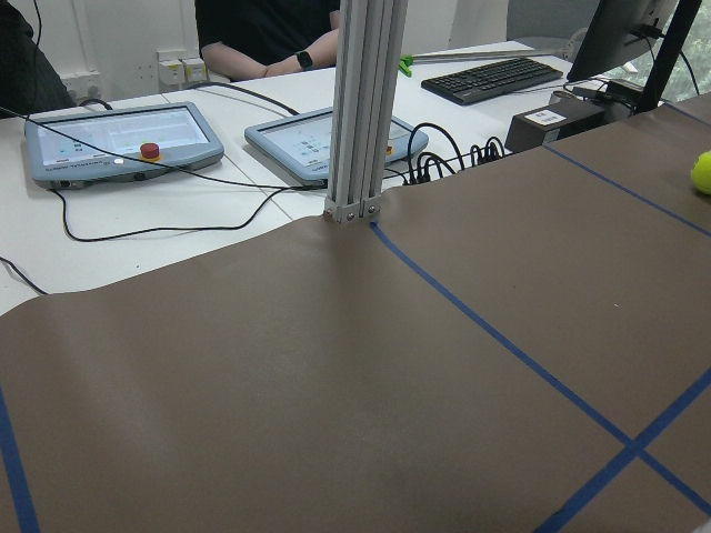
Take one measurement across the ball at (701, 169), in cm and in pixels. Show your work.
Actual size ≈ 5.2 cm
Opposite edges: (701, 156), (701, 191)
Size in the image = 191 − 156 = 35 px
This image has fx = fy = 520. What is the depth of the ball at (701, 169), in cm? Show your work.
Distance from the camera = focal length × actual size ÷ size in the image = 520 × 5.2 ÷ 35 = 77.3 cm
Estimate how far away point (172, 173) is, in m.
0.87
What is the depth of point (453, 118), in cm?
115.8
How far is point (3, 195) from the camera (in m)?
0.79
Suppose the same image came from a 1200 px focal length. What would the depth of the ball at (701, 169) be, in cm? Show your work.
Distance from the camera = focal length × actual size ÷ size in the image = 1200 × 5.2 ÷ 35 = 178.3 cm
